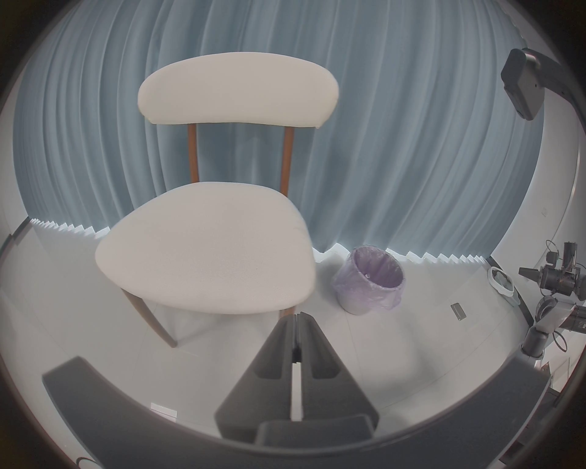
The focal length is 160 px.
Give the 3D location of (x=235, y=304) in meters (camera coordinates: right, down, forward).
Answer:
(-0.070, 0.085, 0.178)

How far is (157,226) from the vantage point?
0.239m

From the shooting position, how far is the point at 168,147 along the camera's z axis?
456 mm

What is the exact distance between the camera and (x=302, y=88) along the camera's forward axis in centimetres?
27.2

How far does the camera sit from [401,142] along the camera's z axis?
0.512 m

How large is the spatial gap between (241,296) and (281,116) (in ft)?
1.344

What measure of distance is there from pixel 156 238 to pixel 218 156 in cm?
45.5

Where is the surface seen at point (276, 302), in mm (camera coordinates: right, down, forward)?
(-20, 84, 190)

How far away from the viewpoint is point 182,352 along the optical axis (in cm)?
39.9

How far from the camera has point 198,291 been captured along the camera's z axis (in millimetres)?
171

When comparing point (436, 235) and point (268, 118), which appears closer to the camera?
point (268, 118)

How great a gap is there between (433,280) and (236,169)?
135.6 centimetres

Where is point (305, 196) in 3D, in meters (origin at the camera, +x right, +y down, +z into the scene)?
(0.055, -0.161, 0.650)

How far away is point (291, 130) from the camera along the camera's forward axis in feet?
1.311

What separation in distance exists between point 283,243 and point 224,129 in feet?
1.755

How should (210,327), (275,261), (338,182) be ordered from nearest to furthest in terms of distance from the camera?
(275,261) < (210,327) < (338,182)

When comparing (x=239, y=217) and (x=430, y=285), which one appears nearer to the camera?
(x=239, y=217)

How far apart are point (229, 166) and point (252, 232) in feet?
1.574

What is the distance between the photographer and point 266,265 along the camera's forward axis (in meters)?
0.216

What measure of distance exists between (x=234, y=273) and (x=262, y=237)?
80 mm

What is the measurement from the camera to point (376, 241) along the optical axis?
94.9 centimetres

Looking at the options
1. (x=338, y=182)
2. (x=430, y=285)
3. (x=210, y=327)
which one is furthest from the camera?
(x=430, y=285)

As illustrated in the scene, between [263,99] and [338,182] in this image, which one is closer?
[263,99]
